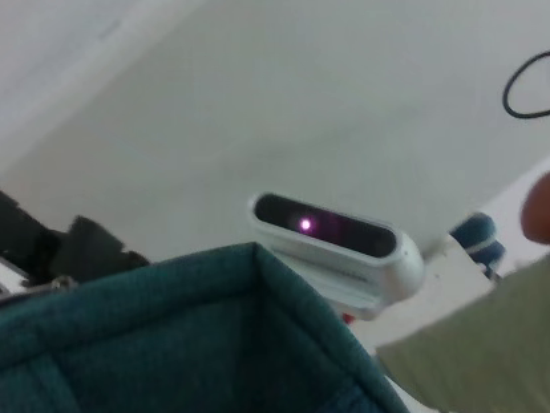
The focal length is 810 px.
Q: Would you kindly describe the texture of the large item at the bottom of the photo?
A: Woven fabric with stitched seams
Q: What is the distance between the camera and the green shirt at x=545, y=337? Use m. A rough figure will do. Reply in plain English.
A: Measured from the camera, the green shirt at x=545, y=337 is 1.0 m away.
Q: Please give distance of point x=498, y=116 from the green shirt at x=545, y=337. Use m. A rough figure will do. Reply in plain English.
A: distance from point x=498, y=116 to the green shirt at x=545, y=337 is roughly 0.7 m
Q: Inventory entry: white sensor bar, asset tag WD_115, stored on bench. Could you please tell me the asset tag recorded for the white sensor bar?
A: WD_115
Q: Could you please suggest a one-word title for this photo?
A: Workspace
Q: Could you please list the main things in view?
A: Teal fabric item, white device, black cable, sleeved arm
